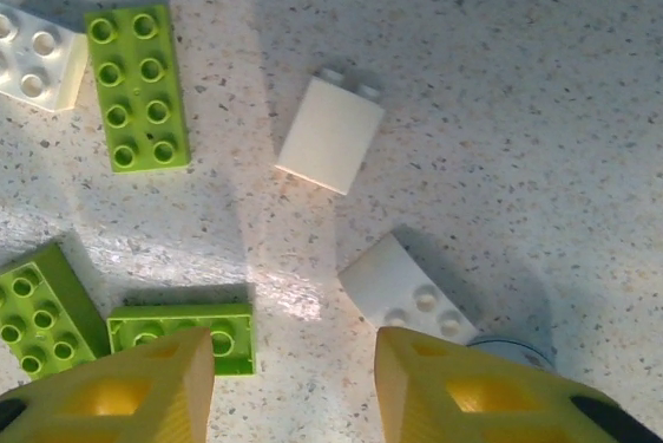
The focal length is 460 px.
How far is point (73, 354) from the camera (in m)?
0.19
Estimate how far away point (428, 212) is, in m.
0.20
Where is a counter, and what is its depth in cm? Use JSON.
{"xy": [498, 10], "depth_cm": 18.5}
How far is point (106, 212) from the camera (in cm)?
20.2
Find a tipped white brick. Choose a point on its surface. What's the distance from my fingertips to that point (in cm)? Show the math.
Where the fingertips would meet: pixel (294, 351), depth ≈ 9.3 cm
Tipped white brick: pixel (329, 136), depth ≈ 18.0 cm
Forward = object depth - fingertip depth = 18.0 - 9.3 = 8.7 cm
Right of the fingertips ≈ 1.5 cm
Down from the fingertips ≈ -5.1 cm
Total distance = √(forward² + right² + down²) = √(8.7² + 1.5² + (-5.1)²) = 10.2 cm
